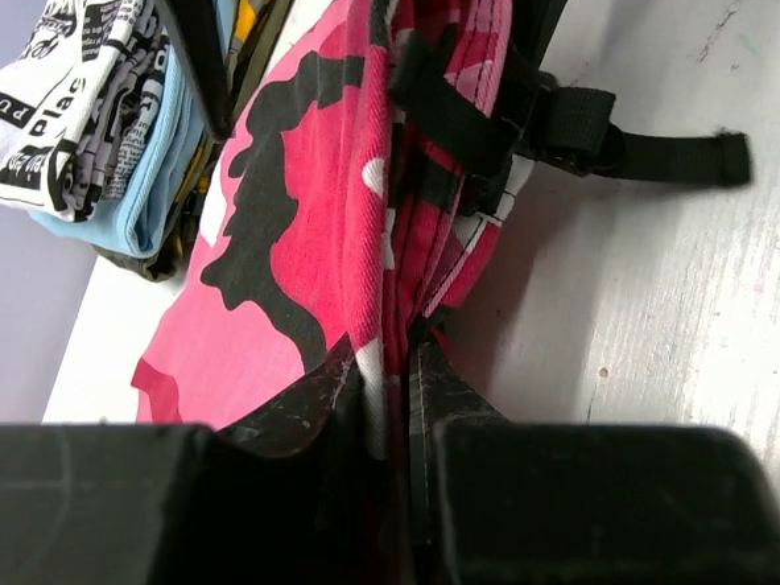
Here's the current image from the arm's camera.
If this photo were flipped vertically, would the black strap seen at (660,159) appear on the right or left side of the gripper?
Right
Would moving the gripper left in the camera's view bring it closer to the black strap seen at (660,159)?
No
